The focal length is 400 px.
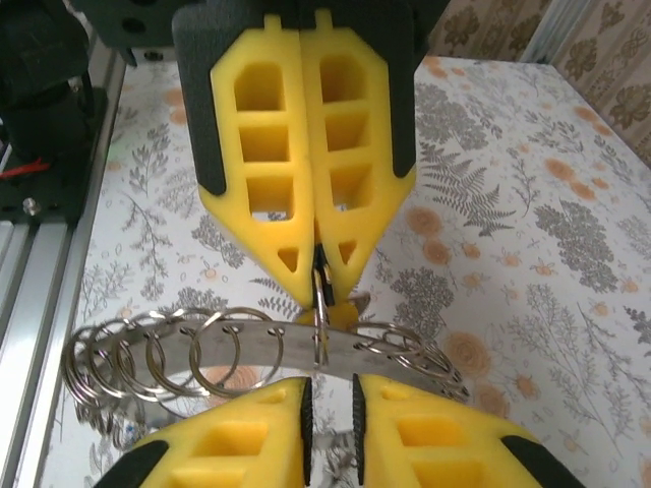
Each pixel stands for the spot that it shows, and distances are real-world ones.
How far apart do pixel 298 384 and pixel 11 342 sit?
303 mm

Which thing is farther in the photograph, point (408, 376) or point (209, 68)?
point (408, 376)

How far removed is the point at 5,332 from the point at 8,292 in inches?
1.39

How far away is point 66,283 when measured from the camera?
0.319 m

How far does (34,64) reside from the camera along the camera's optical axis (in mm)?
304

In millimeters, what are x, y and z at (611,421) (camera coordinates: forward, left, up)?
(320, -231, -145)

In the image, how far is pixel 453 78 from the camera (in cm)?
62.4

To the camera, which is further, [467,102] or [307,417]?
[467,102]

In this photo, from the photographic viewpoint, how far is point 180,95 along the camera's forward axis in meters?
0.489

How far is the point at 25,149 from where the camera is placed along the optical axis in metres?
0.363

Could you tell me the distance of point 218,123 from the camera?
0.086m

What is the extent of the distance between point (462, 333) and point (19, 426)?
333 millimetres

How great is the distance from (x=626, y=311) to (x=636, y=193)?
0.694ft

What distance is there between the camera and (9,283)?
0.310 meters

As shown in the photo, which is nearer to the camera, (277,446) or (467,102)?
(277,446)

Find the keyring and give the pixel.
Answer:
[254, 346]

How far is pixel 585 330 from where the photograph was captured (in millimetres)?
370

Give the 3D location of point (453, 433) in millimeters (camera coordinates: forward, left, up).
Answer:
(70, -22, -34)
